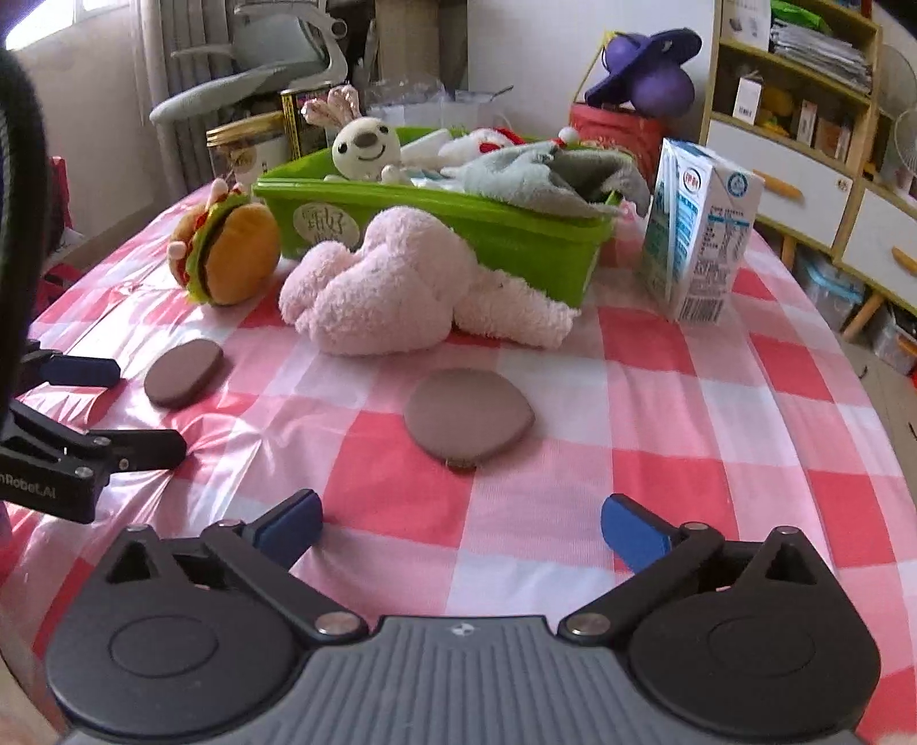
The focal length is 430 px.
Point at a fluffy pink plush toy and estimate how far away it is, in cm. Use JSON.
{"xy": [415, 280], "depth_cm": 18.1}
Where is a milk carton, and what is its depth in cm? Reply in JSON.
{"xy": [705, 200], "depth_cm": 18.2}
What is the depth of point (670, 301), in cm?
23.7
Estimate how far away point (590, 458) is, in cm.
16.7
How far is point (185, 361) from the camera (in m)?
0.21
